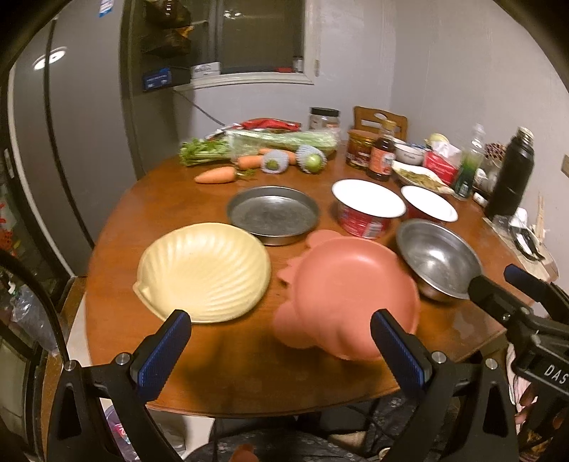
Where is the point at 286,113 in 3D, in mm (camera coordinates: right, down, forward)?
(26, -909, 1273)

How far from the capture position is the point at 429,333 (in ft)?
0.619

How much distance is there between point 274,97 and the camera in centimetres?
117.9

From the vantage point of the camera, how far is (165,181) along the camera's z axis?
0.447m

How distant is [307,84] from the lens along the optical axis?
113.9 cm

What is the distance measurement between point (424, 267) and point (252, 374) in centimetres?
26.1

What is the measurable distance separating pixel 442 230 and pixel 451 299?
0.436ft

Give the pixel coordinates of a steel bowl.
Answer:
[439,257]

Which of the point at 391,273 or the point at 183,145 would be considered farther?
the point at 183,145

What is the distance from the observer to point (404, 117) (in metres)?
1.109

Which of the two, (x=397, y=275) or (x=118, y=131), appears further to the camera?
(x=118, y=131)

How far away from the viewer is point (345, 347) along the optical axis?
0.558ft

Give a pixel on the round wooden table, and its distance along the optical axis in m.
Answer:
(117, 320), 0.185 m

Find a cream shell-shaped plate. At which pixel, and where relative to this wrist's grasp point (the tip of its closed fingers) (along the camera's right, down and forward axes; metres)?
(205, 272), offset (-0.090, -0.008, 0.111)

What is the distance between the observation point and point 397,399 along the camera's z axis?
0.258 meters

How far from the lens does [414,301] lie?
19.2 centimetres

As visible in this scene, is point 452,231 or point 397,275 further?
point 452,231

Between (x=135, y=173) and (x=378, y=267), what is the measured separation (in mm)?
955

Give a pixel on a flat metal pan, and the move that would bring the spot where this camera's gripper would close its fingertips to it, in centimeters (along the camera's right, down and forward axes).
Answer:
(273, 215), offset (-1.4, -8.6, 20.6)

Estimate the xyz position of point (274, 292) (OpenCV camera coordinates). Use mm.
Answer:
(-8, 47, 231)

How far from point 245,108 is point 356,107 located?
0.707 meters

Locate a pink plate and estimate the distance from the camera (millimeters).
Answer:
[350, 294], 223 millimeters

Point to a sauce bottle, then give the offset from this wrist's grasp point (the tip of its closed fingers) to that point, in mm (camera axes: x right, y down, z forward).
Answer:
(382,156), offset (232, -247, 304)
